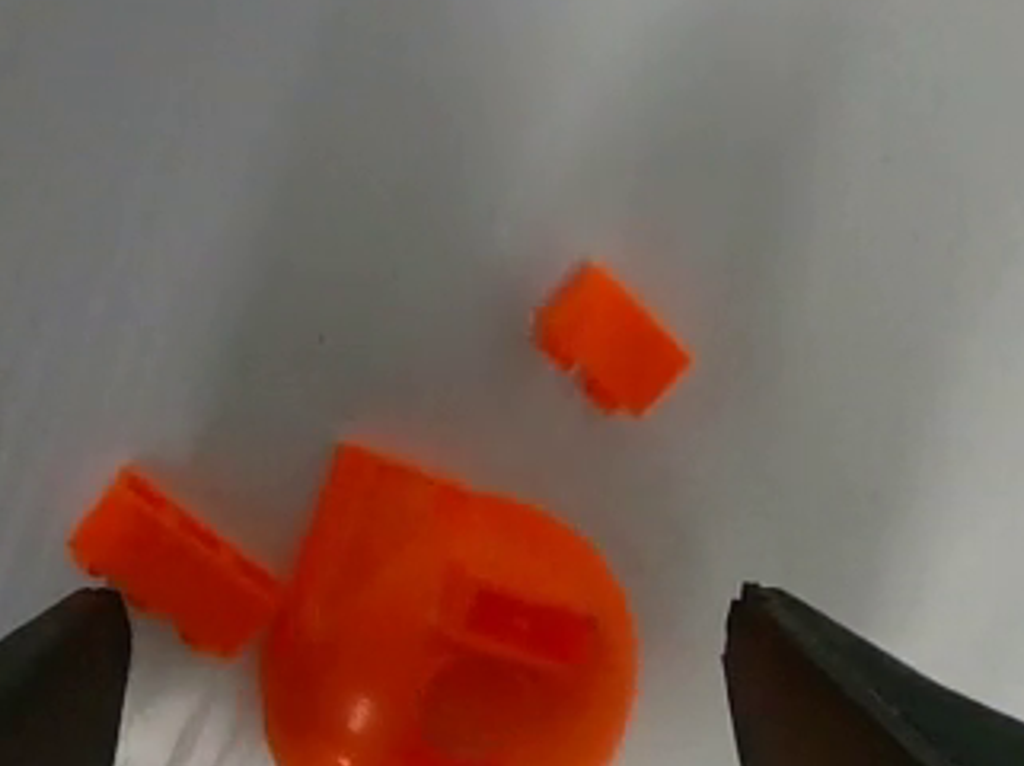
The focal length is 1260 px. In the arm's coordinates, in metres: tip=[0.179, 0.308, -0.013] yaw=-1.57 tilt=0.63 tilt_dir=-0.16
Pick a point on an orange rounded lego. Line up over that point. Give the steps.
Orange rounded lego: at (445, 675)
Where the gripper would land: (420, 632)
Gap right in the image: about 0.003 m
Gap up in the image: about -0.003 m
Image right, in the arm's axes = (cos(yaw), sin(yaw)) = (cos(-1.57), sin(-1.57)) = (0.001, -1.000)
Image up, in the arm's axes = (-sin(yaw), cos(yaw)) = (1.000, 0.001)
Move = gap right * image right + gap up * image up = 0.003 * (0.001, -1.000) + (-0.003) * (1.000, 0.001) = (-0.003, -0.003) m
Target = tip + move = (0.179, 0.308) + (-0.003, -0.003) = (0.176, 0.305) m
Distance to move = sqrt((-0.003)^2 + (-0.003)^2) = 0.004 m
Lined up before the move (within 0.02 m)? 0.004 < 0.02, so yes
